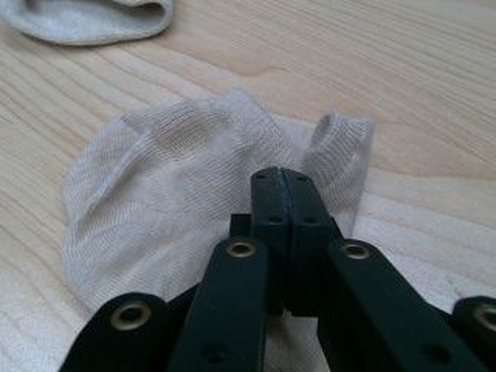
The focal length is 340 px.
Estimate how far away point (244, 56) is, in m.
0.150
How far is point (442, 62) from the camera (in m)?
0.152
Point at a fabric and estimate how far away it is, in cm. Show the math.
Position in the image: (72, 22)
Endpoints: (8, 22), (169, 22)
Size in the image = 169 − 8 = 161 px
Physical size ≈ 6.9 cm
Distance = focal length × physical size / size in the image = 340 × 6.9 / 161 = 14.6 cm
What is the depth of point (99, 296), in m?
0.097
